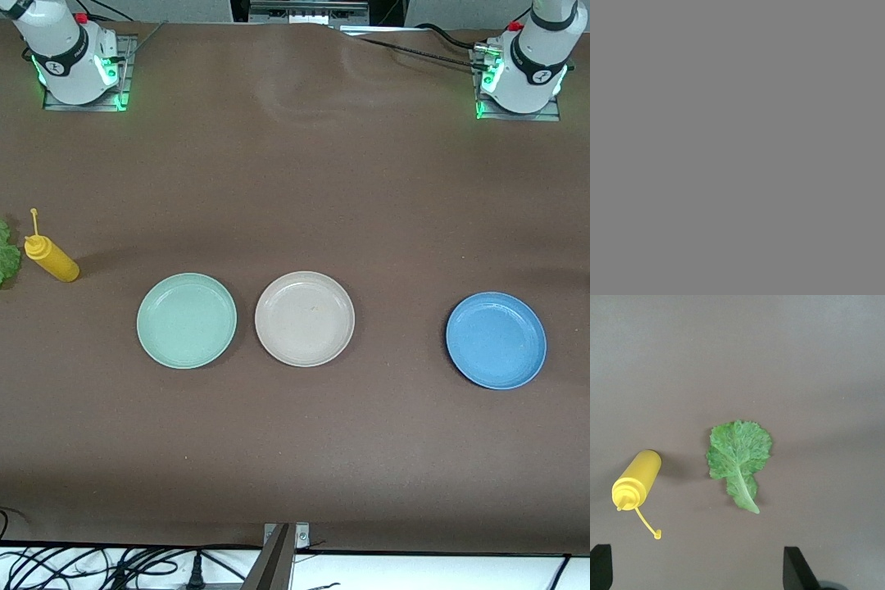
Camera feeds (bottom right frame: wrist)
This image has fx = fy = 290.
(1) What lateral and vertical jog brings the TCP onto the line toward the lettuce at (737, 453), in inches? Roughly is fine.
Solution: 2 inches to the right and 0 inches up, then it's aligned.
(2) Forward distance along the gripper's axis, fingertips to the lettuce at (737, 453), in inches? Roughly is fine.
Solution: Still 14 inches.
